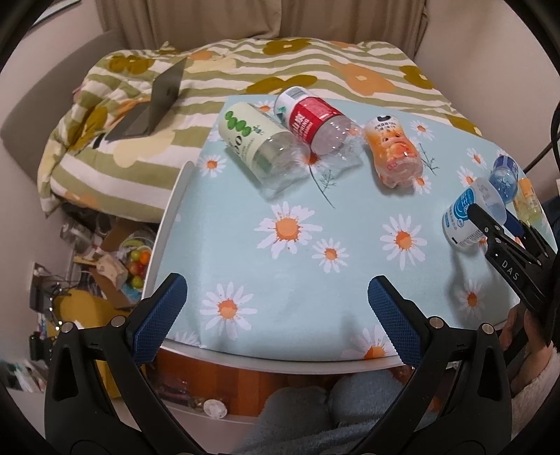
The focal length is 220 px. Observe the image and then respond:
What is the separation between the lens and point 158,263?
6.84 inches

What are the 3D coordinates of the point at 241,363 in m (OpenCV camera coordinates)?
(-0.029, 0.115, 0.136)

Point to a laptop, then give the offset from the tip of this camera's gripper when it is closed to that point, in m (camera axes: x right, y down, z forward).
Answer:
[154,102], offset (-0.384, -0.382, 0.392)

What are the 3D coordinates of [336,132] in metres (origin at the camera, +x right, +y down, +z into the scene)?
(0.065, -0.092, 0.224)

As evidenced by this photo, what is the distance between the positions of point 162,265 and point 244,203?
11.1cm

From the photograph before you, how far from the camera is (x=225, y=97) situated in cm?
66.9

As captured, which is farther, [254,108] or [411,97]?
[411,97]

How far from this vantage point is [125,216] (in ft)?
2.042

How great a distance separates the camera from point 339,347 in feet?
0.530

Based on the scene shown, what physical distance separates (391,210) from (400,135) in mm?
90

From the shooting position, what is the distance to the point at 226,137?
0.240 metres

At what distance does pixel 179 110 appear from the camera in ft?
2.168

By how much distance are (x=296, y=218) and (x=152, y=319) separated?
0.178 meters

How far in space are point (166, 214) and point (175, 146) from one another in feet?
1.527

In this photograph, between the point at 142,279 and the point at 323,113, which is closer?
the point at 323,113

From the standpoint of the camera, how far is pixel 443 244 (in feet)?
0.677

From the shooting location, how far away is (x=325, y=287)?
192mm

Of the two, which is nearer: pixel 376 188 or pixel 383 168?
pixel 383 168
